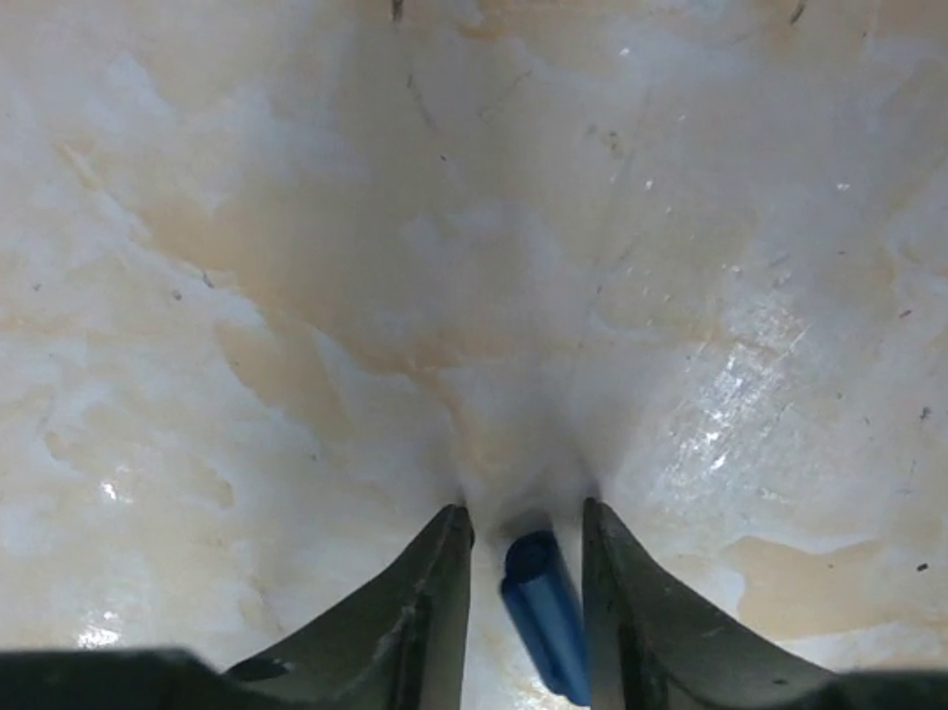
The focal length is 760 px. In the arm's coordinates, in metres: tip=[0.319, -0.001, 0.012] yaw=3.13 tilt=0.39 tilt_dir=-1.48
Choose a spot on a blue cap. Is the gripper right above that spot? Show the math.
Blue cap: at (540, 598)
Where the gripper would land: (524, 515)
Offset right in the image ≈ 0.004 m
Offset up in the image ≈ -0.014 m
Image right, in the arm's axes = (cos(yaw), sin(yaw)) = (cos(3.13), sin(3.13)) = (-1.000, 0.012)
Image up, in the arm's axes = (-sin(yaw), cos(yaw)) = (-0.012, -1.000)
Move = offset right × image right + offset up × image up = 0.004 × (-1.000, 0.012) + (-0.014) × (-0.012, -1.000) = (-0.004, 0.014) m
Target = tip + move = (0.319, -0.001) + (-0.004, 0.014) = (0.315, 0.013) m
Distance to move = √((-0.004)² + 0.014²) = 0.015 m
Lined up (within 0.02 m)? 0.015 < 0.02, so yes
